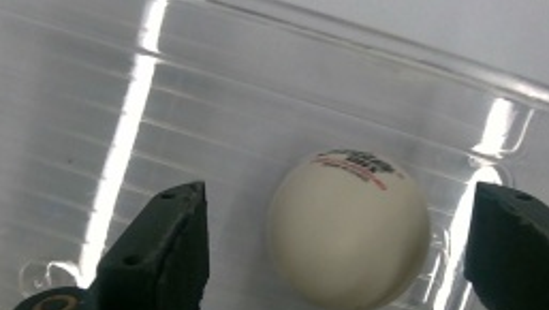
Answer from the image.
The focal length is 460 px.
1. Give me the range from the camera to point 430,150. [mm] Just the number.
134
2. Give me the range from the camera to point 372,244. [mm] Just the number.
106
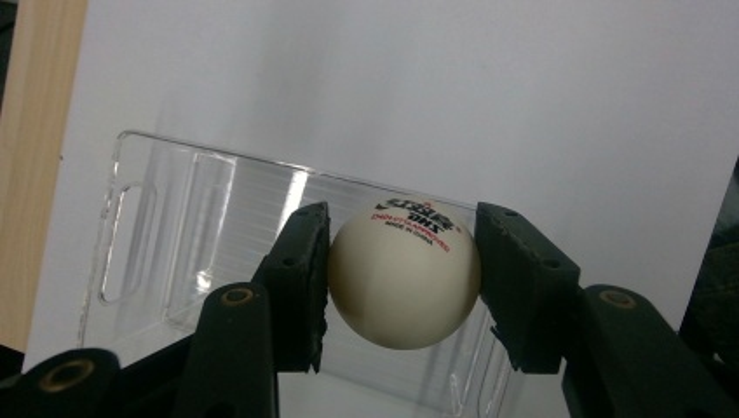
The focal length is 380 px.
3. Give me the range from the camera to point 464,173. [mm] Just the number.
269
4. Give me the range from the camera to point 703,121. [mm] Just the number.
242
